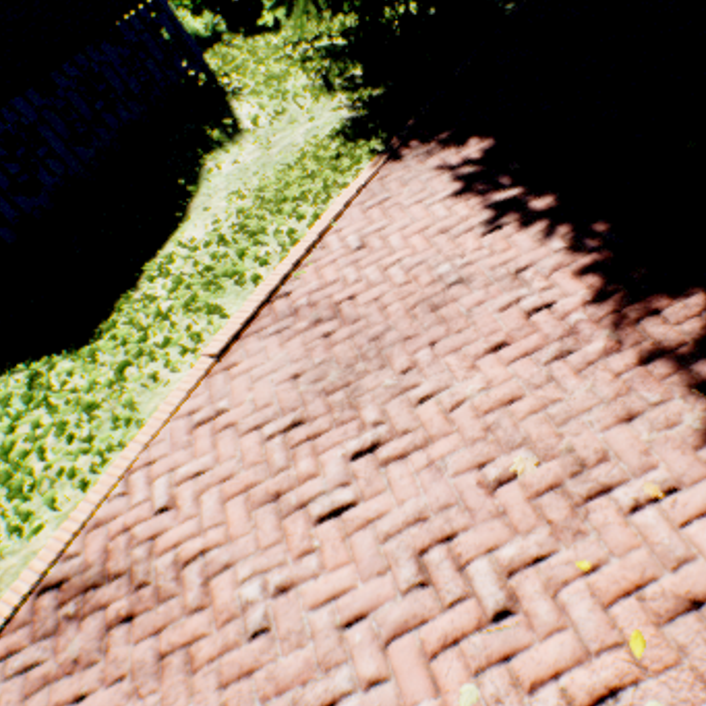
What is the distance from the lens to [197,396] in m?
5.56

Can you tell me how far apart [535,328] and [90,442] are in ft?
12.0

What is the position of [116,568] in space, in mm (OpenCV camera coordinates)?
(-1442, 1306, 4662)

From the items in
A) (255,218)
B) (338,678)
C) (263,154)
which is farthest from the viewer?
(263,154)

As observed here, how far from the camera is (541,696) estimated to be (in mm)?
2964

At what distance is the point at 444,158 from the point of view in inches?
266

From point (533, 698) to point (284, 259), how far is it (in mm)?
4429

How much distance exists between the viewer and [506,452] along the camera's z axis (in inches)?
152

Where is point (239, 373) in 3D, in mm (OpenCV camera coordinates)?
(-876, 127, 5544)

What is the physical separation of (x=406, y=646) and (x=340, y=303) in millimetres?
2914

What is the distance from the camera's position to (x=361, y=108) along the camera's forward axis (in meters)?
8.90

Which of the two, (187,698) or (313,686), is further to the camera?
(187,698)

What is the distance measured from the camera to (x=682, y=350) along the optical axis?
12.4 ft

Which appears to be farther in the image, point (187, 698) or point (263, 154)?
point (263, 154)

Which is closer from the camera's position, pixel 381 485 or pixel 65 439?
pixel 381 485

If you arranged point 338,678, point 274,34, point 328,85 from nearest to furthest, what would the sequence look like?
1. point 338,678
2. point 328,85
3. point 274,34

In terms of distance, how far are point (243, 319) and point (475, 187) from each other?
2444mm

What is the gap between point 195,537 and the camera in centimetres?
452

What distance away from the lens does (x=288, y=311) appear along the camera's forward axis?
5.88m

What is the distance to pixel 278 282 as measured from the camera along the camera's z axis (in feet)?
20.3

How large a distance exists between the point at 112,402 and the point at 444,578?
12.1ft

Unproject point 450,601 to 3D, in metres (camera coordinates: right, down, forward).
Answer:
(0.50, 1.20, 3.43)

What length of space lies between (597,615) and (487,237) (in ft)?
10.5
